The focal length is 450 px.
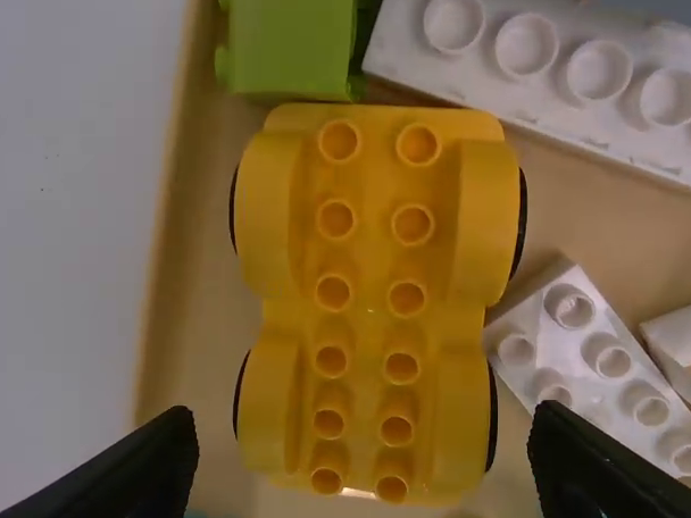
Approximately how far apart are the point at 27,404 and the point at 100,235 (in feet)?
0.23

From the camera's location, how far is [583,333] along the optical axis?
107 mm

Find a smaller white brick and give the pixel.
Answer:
[604,361]

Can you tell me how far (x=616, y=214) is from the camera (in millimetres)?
112

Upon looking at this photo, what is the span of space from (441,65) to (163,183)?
3.24 inches

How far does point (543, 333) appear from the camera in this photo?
0.356 feet

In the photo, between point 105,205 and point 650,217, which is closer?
point 650,217

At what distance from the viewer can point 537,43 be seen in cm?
9.4

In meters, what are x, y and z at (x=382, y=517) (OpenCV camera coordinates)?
(0.012, 0.085, 0.142)

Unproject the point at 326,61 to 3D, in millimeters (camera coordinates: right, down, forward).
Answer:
(-4, -41, 92)

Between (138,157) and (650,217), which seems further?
(138,157)

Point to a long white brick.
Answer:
(557,76)

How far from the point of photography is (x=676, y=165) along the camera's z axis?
0.10 metres

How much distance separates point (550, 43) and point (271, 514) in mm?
159

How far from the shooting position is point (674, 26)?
0.09 m

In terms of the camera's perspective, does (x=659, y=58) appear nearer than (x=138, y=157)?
Yes

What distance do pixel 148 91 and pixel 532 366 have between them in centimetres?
12.8

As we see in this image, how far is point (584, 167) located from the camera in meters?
0.11

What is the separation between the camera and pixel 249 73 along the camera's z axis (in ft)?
0.33
